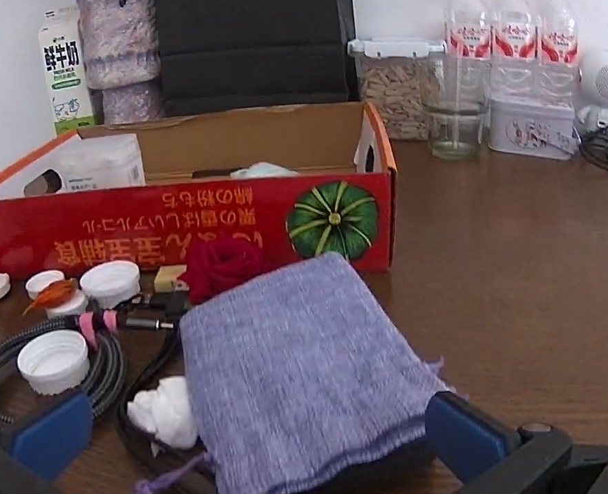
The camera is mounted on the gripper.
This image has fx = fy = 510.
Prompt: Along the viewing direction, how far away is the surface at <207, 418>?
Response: Roughly 7.9 in from the viewpoint.

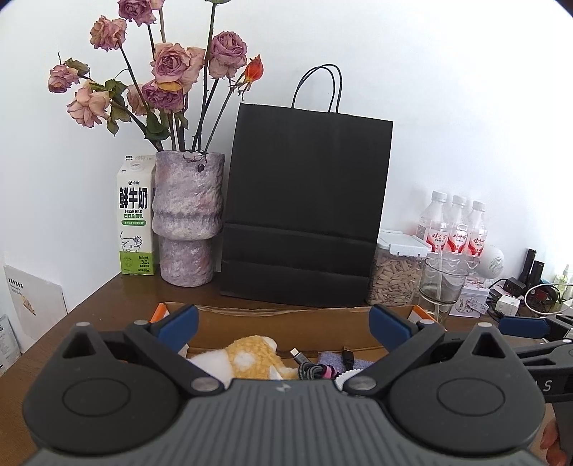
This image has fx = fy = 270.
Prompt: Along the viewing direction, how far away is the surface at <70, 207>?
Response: Roughly 21.4 in from the viewpoint.

